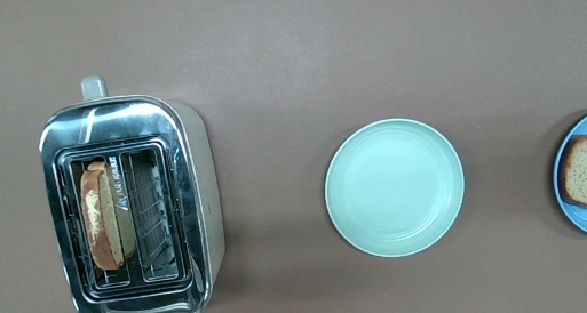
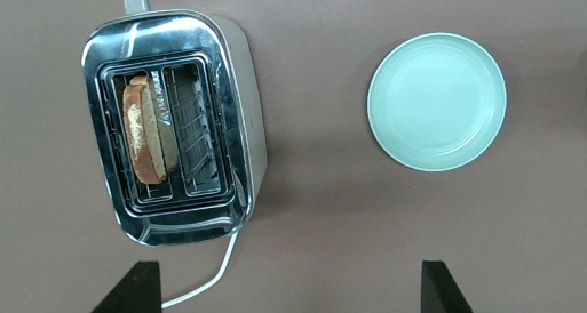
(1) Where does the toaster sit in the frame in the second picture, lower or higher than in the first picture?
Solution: Higher
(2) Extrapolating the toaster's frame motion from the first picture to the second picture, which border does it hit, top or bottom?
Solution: Top
